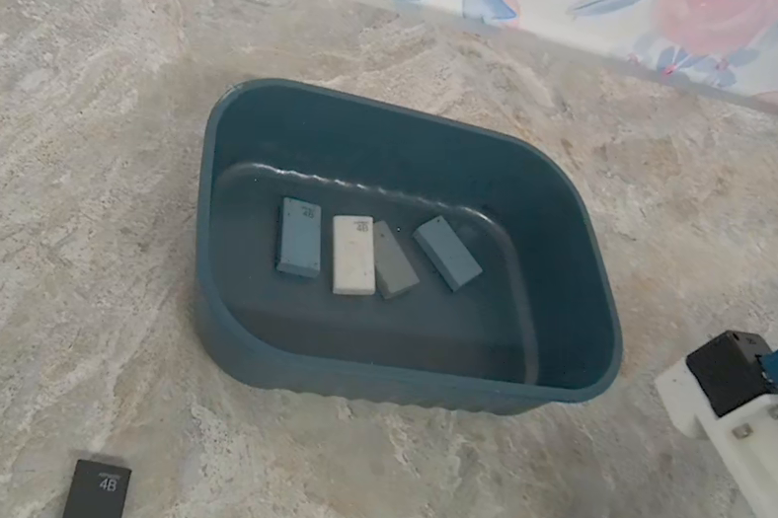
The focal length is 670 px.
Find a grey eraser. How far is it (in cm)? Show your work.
Location: (301, 217)
Opposite edges: (298, 275), (304, 202)
Apparent span = √((304 − 298)² + (275 − 202)²) = 73 px
True span ≈ 4.5 cm
Depth = focal length × true span / apparent span = 670 × 4.5 / 73 = 41.3 cm
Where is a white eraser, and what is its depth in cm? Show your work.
Location: (353, 259)
Opposite edges: (353, 216), (353, 295)
Apparent span = 295 − 216 = 79 px
True span ≈ 4.6 cm
Depth = focal length × true span / apparent span = 670 × 4.6 / 79 = 39.0 cm
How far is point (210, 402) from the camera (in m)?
0.342
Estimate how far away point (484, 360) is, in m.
0.411
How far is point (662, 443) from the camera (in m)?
0.432
